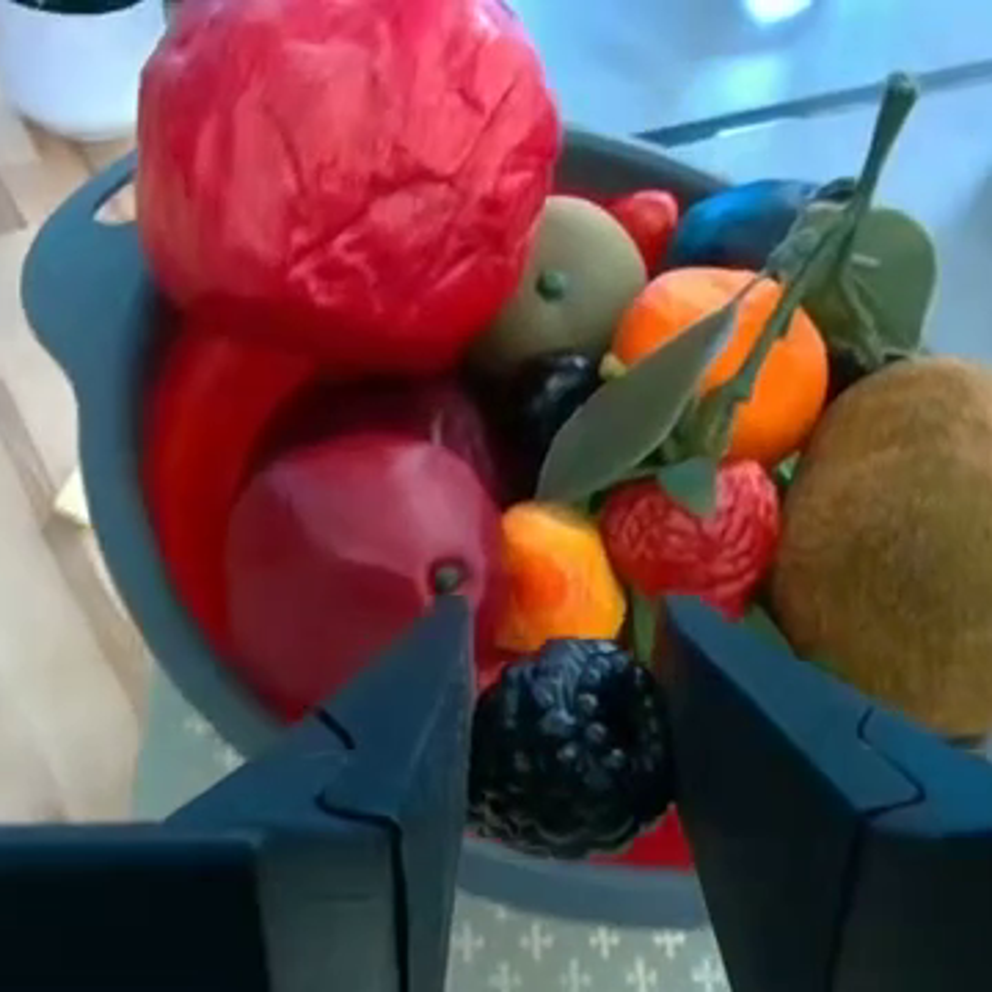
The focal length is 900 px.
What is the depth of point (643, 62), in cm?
252.2
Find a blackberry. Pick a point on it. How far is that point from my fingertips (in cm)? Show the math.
Where the fingertips would meet: pixel (584, 643), depth ≈ 10.9 cm
Blackberry: pixel (571, 753), depth ≈ 9.4 cm
Forward = object depth − fingertip depth = 9.4 − 10.9 = -1.5 cm
Right of the fingertips ≈ -0.3 cm
Down from the fingertips ≈ 0.9 cm
Straight-line distance = √(forward² + right² + down²) = √((-1.5)² + (-0.3)² + 0.9²) = 1.8 cm
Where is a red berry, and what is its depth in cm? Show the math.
Position in the image: (682, 552)
Opposite edges: (612, 564), (777, 530)
Size in pixels = √((777 − 612)² + (564 − 530)²) = 168 px
Real size ≈ 2.9 cm
Distance = focal length × real size / size in pixels = 900 × 2.9 / 168 = 15.5 cm
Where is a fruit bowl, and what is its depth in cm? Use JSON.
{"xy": [100, 318], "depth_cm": 17.2}
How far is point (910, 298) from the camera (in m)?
0.185
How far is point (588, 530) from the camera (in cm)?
15.8
